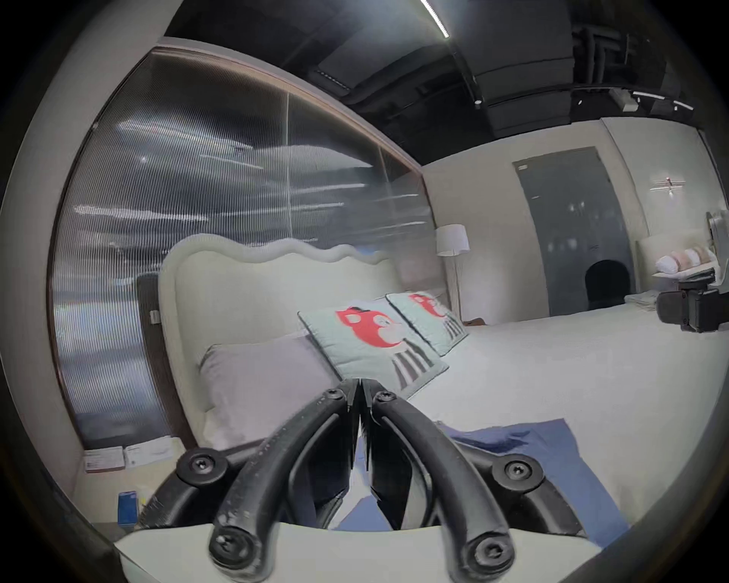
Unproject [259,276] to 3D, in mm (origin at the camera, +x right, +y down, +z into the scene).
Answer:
(-432, -61, 820)

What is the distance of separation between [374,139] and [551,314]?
304.5cm

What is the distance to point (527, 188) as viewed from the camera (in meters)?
2.11

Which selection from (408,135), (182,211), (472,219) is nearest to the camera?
(182,211)

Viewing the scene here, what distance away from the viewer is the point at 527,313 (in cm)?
226.3

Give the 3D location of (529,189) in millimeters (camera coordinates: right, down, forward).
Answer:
(2168, -1334, 2100)

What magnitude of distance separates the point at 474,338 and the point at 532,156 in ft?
9.31

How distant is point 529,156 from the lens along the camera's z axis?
1.99 metres

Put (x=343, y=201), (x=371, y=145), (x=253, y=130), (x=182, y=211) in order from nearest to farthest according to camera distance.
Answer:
(x=182, y=211)
(x=253, y=130)
(x=343, y=201)
(x=371, y=145)

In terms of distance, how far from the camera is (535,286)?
219.3 cm

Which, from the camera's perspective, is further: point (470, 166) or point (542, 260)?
point (470, 166)

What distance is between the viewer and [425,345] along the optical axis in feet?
2.37

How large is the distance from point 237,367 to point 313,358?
0.23 m

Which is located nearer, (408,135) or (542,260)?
(542,260)

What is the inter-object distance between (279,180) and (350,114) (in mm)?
1357

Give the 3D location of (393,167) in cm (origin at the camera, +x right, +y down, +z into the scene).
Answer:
(33.4, -147.4, 228.8)

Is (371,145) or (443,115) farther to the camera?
(443,115)

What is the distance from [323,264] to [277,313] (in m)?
0.39

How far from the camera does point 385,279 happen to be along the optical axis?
4.943 feet

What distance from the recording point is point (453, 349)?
96.4cm

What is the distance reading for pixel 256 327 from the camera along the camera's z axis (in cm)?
74.4

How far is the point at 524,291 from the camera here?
228.1cm

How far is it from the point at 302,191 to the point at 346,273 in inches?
21.67
